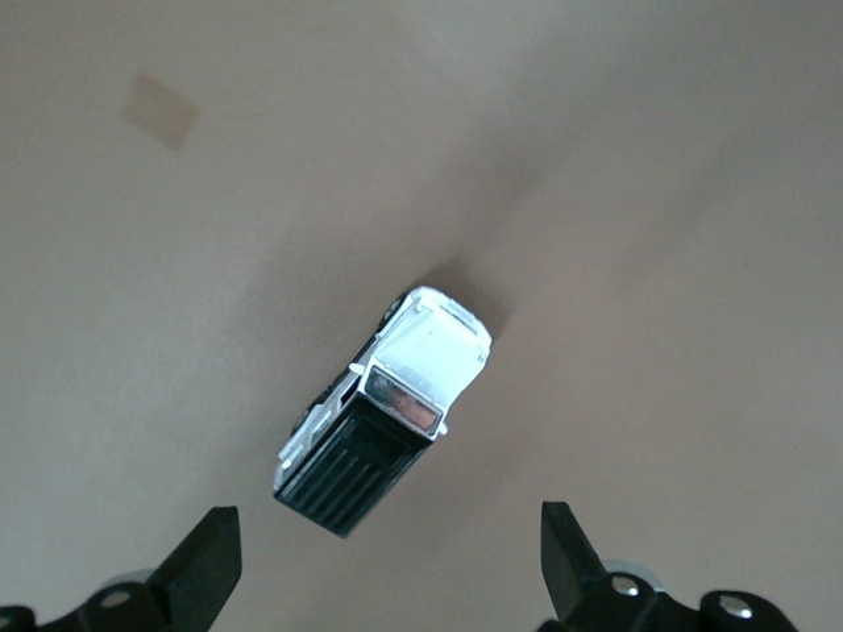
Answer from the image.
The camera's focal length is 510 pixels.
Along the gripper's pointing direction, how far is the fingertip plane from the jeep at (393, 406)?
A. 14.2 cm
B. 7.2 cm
B.
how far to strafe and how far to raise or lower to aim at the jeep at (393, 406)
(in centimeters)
left 0.5 cm; up 1.7 cm
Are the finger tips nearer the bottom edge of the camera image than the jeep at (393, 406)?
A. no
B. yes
B.
